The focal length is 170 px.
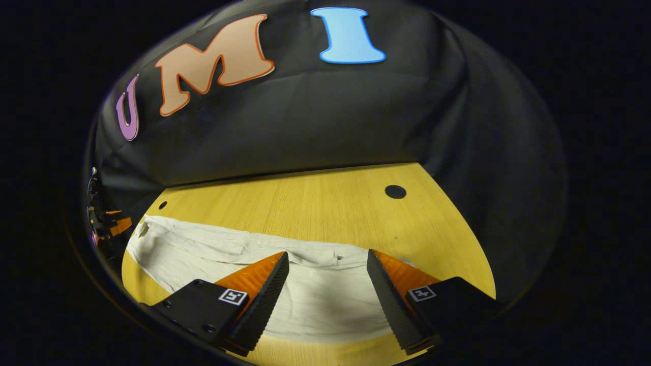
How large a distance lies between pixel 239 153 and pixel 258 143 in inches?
2.68

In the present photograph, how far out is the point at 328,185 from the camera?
42.0 centimetres

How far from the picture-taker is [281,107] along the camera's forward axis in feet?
1.062

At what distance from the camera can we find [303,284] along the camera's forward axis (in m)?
0.205

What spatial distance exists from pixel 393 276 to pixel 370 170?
1.299ft

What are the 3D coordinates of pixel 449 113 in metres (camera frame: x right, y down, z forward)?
(0.388, -0.266, 0.342)

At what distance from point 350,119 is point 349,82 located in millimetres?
107

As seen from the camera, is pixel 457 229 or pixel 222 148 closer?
pixel 457 229

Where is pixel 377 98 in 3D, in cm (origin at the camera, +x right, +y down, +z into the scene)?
(12.6, -24.3, 31.9)

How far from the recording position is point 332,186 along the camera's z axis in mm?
413

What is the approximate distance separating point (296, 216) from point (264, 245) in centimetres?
10.1

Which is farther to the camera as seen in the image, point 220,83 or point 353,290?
point 220,83

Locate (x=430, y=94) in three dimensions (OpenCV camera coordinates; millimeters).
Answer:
(289, -293, 301)

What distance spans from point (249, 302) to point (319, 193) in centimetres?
33.7

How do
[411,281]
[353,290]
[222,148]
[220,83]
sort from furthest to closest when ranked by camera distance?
[222,148] → [220,83] → [353,290] → [411,281]

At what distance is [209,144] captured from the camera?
364 mm

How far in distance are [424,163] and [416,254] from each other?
0.368m

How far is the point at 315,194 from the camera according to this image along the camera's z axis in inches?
15.46

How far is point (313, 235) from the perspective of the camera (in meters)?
0.294

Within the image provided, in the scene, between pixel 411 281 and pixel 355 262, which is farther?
pixel 355 262

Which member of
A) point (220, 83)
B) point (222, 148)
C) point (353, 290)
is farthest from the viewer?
point (222, 148)

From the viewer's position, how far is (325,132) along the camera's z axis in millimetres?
376

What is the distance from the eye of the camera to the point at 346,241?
27.3 cm
